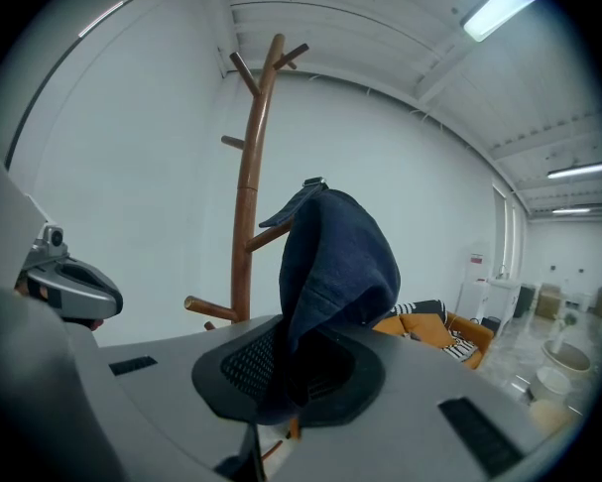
- please estimate depth for the spot at (x=428, y=158)
- 98.6 centimetres
- camera to the spot at (x=403, y=290) distance pls
- 105.6 centimetres
- Looking at this photo, is the spot at (x=287, y=113) or the spot at (x=415, y=172) farther from where the picture was taken?
- the spot at (x=415, y=172)
- In three-dimensional space, how far apart are the spot at (x=325, y=139) and the spot at (x=331, y=279)?
- 110.0 centimetres
- From the spot at (x=394, y=311), how far is the spot at (x=287, y=113)?
- 167.9 centimetres
- Compute the depth of the spot at (x=325, y=139) in camera coordinates.
- 90.3 centimetres
